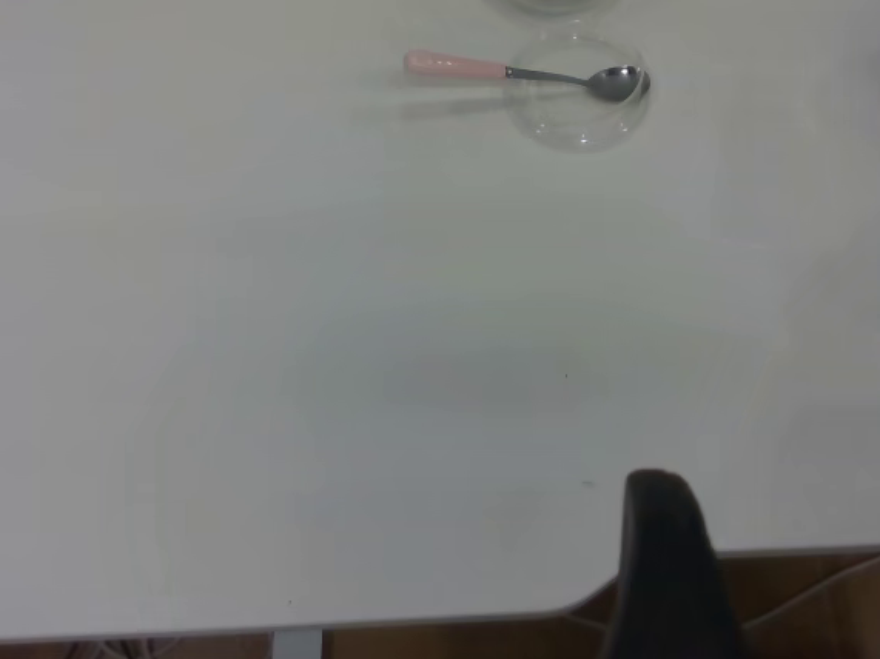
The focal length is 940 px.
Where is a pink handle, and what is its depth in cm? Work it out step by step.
Location: (429, 63)
Edge pixels: (404, 61), (504, 69)
Apparent span = sqrt((504 - 404)^2 + (69 - 61)^2) = 100 px
Physical span ≈ 6.3 cm
Depth = focal length * physical span / apparent span = 940 * 6.3 / 100 = 59.2 cm
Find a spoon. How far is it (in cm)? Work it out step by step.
Location: (614, 83)
Edge pixels: (405, 67), (649, 86)
Apparent span = sqrt((649 - 405)^2 + (86 - 67)^2) = 245 px
Physical span ≈ 15.2 cm
Depth = focal length * physical span / apparent span = 940 * 15.2 / 245 = 58.3 cm
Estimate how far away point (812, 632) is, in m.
1.391
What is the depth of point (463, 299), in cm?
52.4
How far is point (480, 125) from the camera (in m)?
0.575
